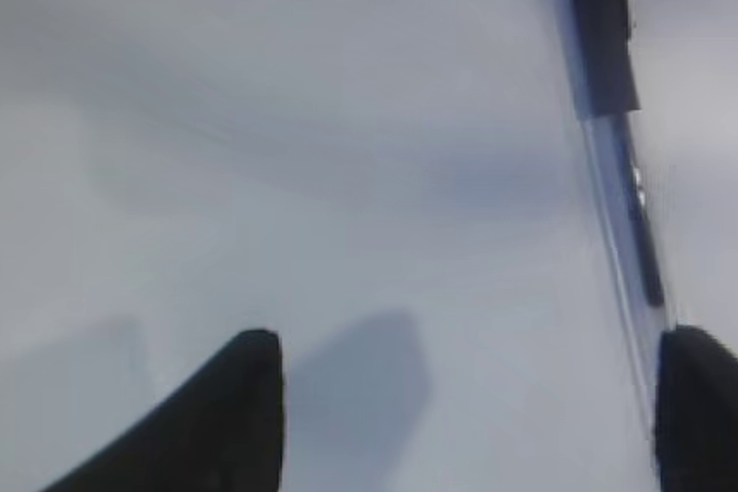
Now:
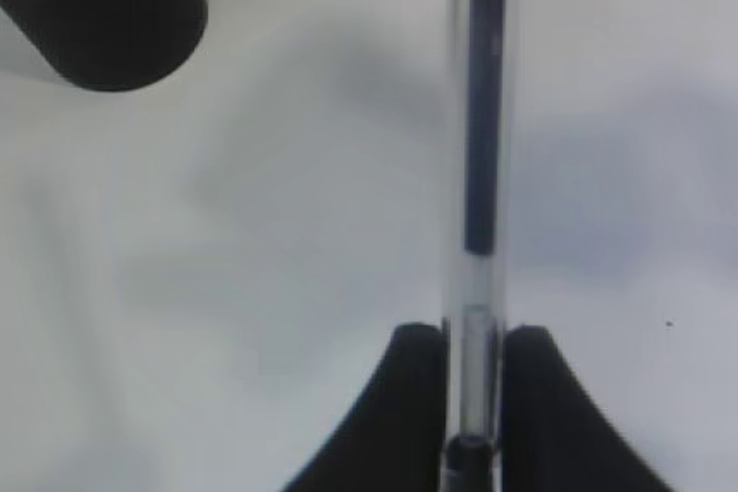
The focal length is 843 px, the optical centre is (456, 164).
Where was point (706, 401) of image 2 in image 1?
[718, 204]
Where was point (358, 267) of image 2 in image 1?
[15, 93]
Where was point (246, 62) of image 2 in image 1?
out of view
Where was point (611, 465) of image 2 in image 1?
on the gripper
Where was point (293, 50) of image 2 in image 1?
out of view
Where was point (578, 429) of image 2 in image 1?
on the gripper
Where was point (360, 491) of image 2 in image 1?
on the gripper
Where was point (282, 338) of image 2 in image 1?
out of view
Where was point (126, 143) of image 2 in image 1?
out of view
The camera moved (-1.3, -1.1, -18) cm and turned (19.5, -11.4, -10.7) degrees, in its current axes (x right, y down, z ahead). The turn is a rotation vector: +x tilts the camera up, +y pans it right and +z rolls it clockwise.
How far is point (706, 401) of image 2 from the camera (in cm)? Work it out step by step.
Match in image 1: (718, 204)
Lens distortion: small
With the camera's turn undone = (718, 204) rotated by (-19.5, 11.4, 10.7) degrees = (909, 604)
Parallax in x = 909 - 706 = 203 px
Pixels from centre = 909 - 456 = 453 px
Depth = (focal length * move right - pixels from centre * move ahead) / parallax = (843 * (-1.3) - 453 * (-18)) / 203 = (-1095.9 - (-8154)) / 203 = 7058.1 / 203 = 34.8 cm
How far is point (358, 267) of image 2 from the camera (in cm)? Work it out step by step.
Match in image 1: (15, 93)
Lens distortion: small
With the camera's turn undone = (15, 93) rotated by (-19.5, 11.4, 10.7) degrees = (200, 316)
Parallax in x = 200 - 358 = -158 px
Pixels from centre = 200 - 456 = -256 px
Depth = (focal length * move right - pixels from centre * move ahead) / parallax = (843 * (-1.3) - (-256) * (-18)) / (-158) = (-1095.9 - 4608) / (-158) = -5703.9 / (-158) = 36.1 cm
